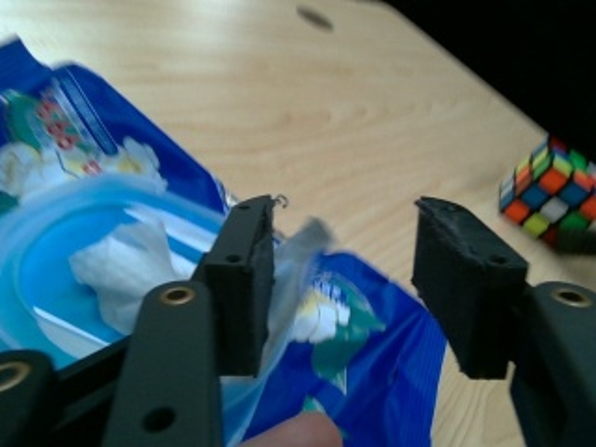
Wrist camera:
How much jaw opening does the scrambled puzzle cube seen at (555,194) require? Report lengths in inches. About 2.8 inches across.
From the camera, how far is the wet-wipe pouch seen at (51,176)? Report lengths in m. 0.131 meters.
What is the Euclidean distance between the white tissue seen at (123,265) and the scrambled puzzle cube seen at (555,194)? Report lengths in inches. Straight line: 12.3 inches.
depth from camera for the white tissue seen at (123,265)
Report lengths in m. About 0.115 meters from the camera.
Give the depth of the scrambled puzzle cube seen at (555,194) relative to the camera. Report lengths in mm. That's 307 millimeters.
